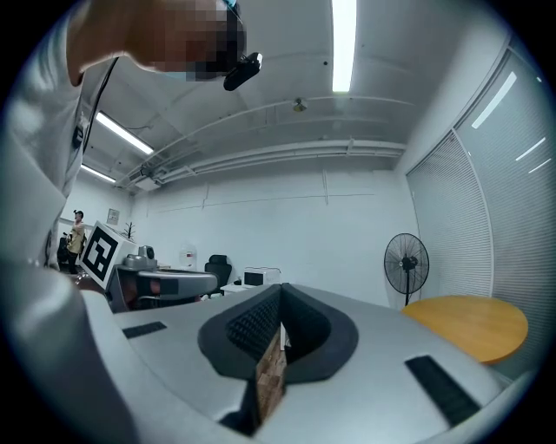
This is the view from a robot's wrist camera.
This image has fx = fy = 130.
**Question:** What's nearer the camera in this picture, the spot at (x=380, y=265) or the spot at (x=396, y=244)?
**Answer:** The spot at (x=396, y=244)

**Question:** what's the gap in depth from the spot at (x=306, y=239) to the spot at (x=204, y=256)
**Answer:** ~0.32 m

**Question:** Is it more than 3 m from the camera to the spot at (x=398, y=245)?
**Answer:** No

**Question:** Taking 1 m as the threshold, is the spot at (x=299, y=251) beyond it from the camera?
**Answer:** Yes

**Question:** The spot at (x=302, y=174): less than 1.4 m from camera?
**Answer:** No

